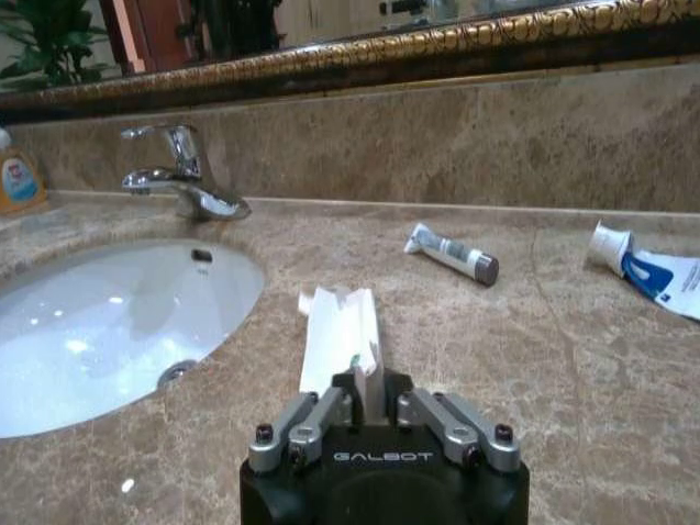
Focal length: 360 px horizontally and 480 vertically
Question: Point (275, 291) farther than point (456, 380) by? Reply in plain English.
Answer: The depth of point (275, 291) minus the depth of point (456, 380) comes out to 5.4 in.

Question: Distance from camera to point (326, 198) minus distance to point (125, 419): what is it? Reply in plain English.
Answer: The depth gap between point (125, 419) and the farther point (326, 198) is 12.6 in.

Question: Tell me the distance between point (376, 109) and the dark cap @ (487, 270). Reply in plain English.
Answer: From point (376, 109) to the dark cap @ (487, 270) it is 10.4 in.

Question: What depth does the camera see the dark cap @ (487, 270) at? Reply in plain English.
Answer: The dark cap @ (487, 270) lies at roughly 13.6 in from the camera.

Question: Can you estimate how far point (287, 207) is from point (456, 380)? Reply in plain English.
Answer: Point (456, 380) and point (287, 207) are 16.4 in apart.

